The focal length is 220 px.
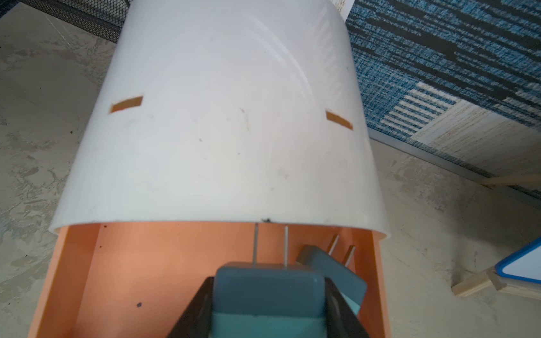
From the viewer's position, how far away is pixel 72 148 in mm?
342

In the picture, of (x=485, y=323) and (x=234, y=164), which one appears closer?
(x=234, y=164)

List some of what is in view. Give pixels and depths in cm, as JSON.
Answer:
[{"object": "pulled-out peach-orange drawer", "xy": [150, 271], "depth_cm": 14.6}, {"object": "blue plug", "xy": [265, 310], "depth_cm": 8.1}]

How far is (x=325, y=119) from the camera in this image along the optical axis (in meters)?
0.119

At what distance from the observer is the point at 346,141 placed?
122 mm

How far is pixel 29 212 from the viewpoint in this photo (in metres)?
0.304

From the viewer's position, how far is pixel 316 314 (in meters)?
0.079

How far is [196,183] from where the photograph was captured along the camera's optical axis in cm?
9.3

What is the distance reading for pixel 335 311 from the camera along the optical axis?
0.073m

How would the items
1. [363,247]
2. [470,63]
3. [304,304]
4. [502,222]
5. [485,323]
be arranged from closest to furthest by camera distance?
[304,304]
[363,247]
[470,63]
[485,323]
[502,222]

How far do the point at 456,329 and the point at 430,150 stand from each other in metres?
0.291

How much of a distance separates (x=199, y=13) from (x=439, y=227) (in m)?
0.454

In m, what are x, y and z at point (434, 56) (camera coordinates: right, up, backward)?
(0.231, 0.147, -0.305)

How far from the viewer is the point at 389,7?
27.7 centimetres

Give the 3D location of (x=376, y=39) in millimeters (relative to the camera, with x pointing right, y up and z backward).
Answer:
(154, 175, -315)

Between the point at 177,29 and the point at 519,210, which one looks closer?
the point at 177,29

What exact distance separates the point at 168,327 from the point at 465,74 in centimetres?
44.4

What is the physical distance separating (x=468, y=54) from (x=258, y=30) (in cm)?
31.9
